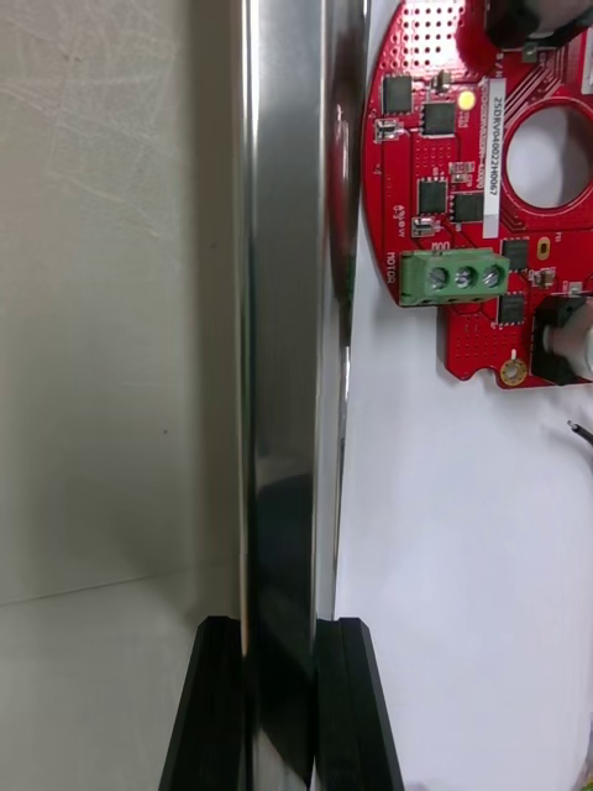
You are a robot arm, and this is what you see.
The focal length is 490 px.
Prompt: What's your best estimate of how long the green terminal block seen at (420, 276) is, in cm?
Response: 1.9cm

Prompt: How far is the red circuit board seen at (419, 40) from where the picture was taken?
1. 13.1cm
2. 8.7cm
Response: 2. 8.7cm

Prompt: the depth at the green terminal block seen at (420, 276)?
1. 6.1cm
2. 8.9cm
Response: 2. 8.9cm

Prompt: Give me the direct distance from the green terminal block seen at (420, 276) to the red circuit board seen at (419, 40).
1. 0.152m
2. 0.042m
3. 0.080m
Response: 2. 0.042m

